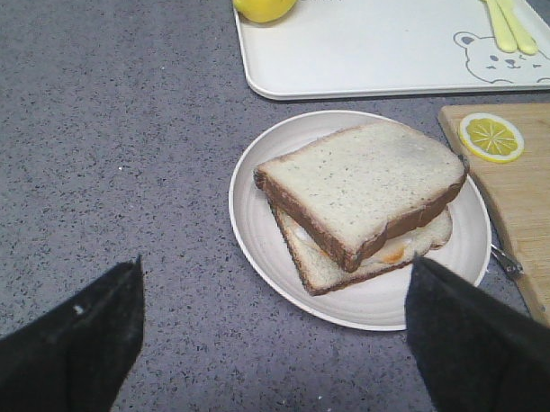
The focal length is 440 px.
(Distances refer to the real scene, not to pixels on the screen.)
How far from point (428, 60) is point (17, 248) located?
43.5 cm

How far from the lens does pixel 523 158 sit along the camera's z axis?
39.4cm

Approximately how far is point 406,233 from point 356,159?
2.64 inches

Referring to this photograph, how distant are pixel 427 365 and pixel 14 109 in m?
0.417

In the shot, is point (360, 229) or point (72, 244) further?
point (72, 244)

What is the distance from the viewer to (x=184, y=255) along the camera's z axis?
32.9cm

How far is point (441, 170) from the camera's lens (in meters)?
0.336

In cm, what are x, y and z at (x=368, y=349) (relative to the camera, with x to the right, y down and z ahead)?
(6.3, 9.6, 30.4)

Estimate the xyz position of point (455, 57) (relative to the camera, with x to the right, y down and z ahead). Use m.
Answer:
(0.202, -0.167, 0.492)

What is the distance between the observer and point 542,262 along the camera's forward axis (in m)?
0.337

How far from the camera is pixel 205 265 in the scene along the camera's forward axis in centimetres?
32.6

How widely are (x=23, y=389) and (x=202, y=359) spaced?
234mm

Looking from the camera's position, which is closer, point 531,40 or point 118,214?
point 118,214

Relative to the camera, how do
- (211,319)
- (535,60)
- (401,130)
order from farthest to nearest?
(535,60), (401,130), (211,319)

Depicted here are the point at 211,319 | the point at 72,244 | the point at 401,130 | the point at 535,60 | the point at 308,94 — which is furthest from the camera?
the point at 535,60

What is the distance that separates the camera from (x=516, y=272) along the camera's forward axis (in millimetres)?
337

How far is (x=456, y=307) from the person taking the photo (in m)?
0.086

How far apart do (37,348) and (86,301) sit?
15mm

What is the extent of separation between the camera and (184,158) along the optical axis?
14.97 inches

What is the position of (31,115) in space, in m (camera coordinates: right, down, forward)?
(-0.216, -0.081, 0.392)

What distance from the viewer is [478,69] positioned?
19.01 inches

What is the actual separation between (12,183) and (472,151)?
385 millimetres

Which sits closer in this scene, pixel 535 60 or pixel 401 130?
pixel 401 130
